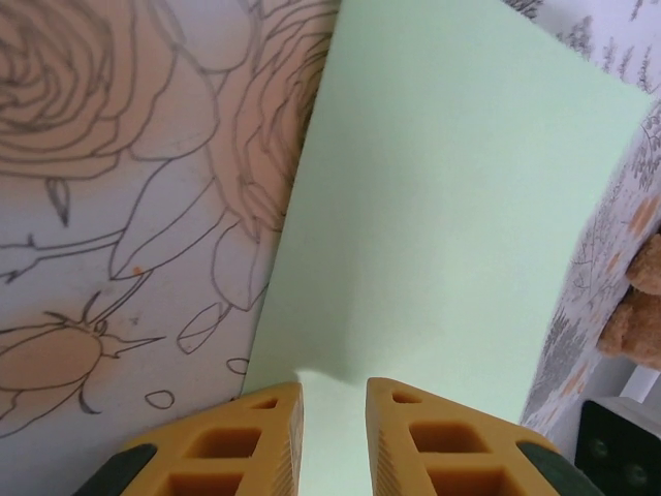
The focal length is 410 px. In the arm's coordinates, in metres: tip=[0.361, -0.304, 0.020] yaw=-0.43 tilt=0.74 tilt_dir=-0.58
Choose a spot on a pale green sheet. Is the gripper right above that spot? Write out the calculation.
Pale green sheet: pixel (467, 142)
Going straight down, the gripper lands at: (319, 386)
Error right in the picture ≈ 0.046 m
Error up in the picture ≈ 0.049 m
Picture right, in the arm's axes = (cos(yaw), sin(yaw)) = (cos(-0.43), sin(-0.43)) = (0.909, -0.417)
Picture up, in the arm's axes = (-sin(yaw), cos(yaw)) = (0.417, 0.909)
Move = error right × picture right + error up × picture up = 0.046 × (0.909, -0.417) + 0.049 × (0.417, 0.909) = (0.062, 0.025) m
Goal = tip + move = (0.361, -0.304) + (0.062, 0.025) = (0.423, -0.279) m
Length of the move = √(0.062² + 0.025²) = 0.067 m
Lined up (within 0.02 m)? 0.067 ≥ 0.02, so no
